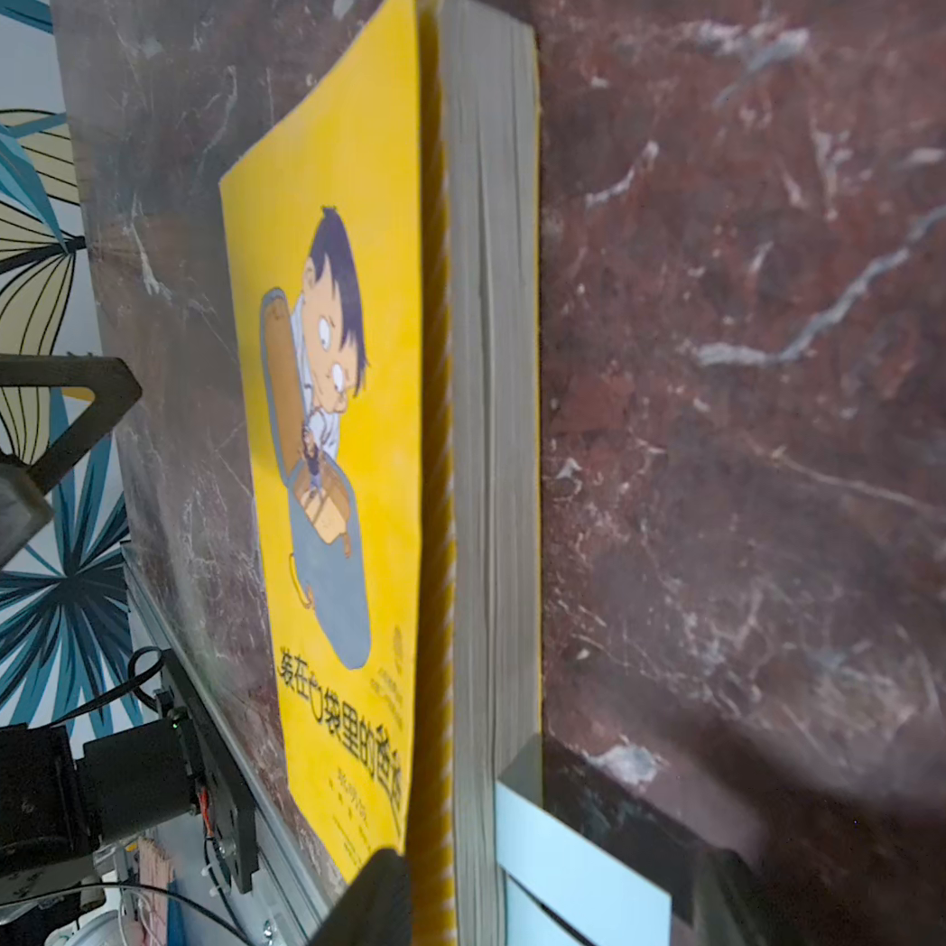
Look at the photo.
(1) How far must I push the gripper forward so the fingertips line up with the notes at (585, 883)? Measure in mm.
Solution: 14 mm
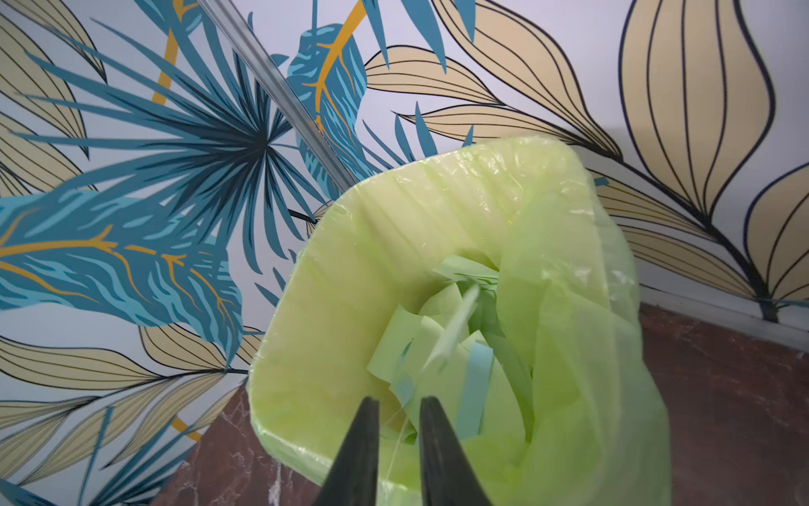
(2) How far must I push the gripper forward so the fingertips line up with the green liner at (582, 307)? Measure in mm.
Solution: 31 mm
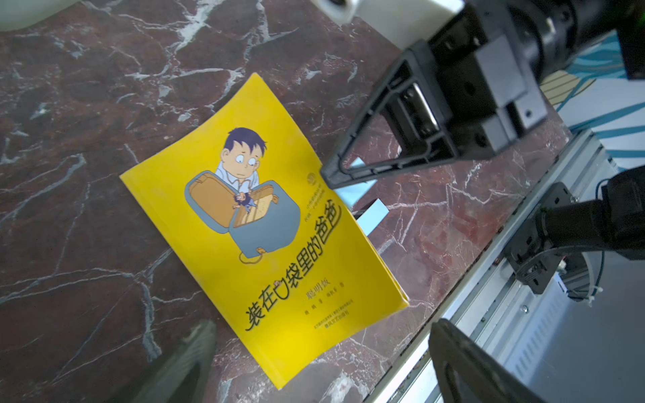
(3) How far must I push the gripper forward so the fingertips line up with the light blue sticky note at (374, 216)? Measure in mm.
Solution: 164 mm
